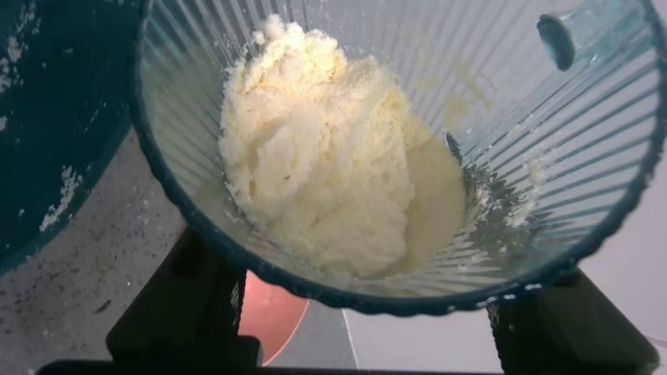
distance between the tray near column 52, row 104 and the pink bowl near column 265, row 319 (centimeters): 25
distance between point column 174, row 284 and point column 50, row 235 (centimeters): 9
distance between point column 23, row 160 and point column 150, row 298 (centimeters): 11
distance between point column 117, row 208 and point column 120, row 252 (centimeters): 3
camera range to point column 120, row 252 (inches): 9
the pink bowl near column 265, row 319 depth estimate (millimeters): 331
